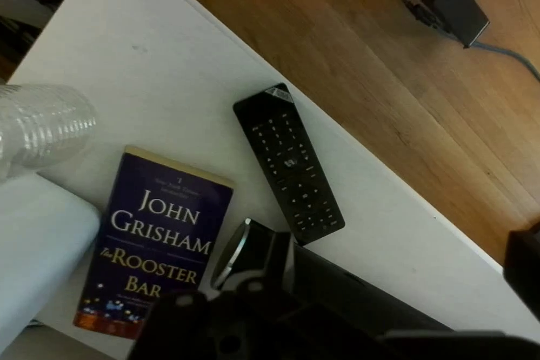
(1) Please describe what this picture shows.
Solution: A white tabletop above a wood-look floor holds a dark-covered John Grisham paperback, a black remote control, a clear ribbed plastic object and a black cylindrical object, with dark gripper parts visible at the bottom edge.
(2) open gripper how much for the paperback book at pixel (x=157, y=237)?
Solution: Roughly 0.105 m
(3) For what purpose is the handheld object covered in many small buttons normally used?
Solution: Controlling a television or similar device
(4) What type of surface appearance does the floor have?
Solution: Brown wood grain
